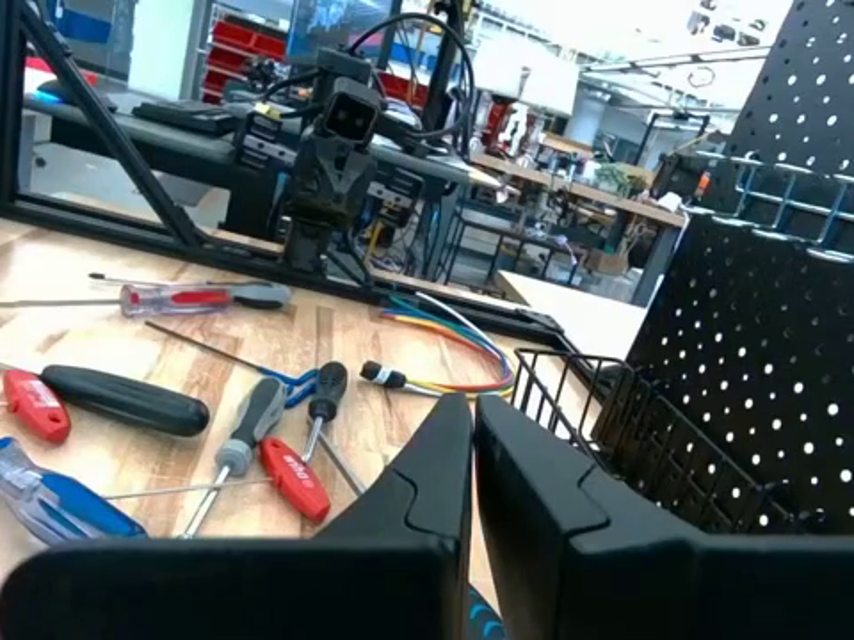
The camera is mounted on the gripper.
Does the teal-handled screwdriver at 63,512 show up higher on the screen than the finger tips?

no

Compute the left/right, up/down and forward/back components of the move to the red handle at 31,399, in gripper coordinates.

left: 245 mm, down: 107 mm, forward: 207 mm

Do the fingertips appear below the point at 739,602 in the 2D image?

no

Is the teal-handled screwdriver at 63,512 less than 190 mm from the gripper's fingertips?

no

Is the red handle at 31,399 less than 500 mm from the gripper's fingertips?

yes

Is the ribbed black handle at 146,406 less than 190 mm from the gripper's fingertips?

no

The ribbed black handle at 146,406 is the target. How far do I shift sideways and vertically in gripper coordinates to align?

left: 184 mm, down: 121 mm

